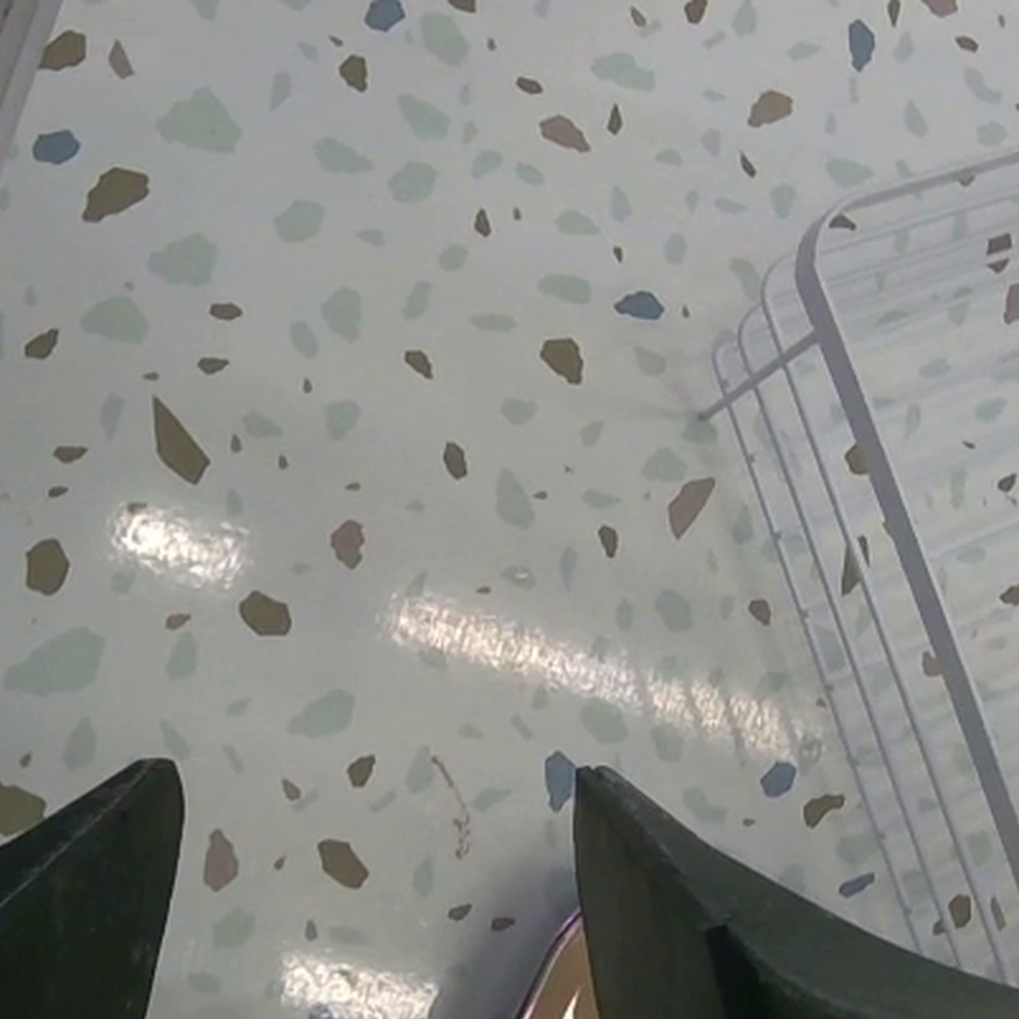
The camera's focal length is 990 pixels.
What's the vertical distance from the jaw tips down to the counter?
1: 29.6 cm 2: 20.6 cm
2
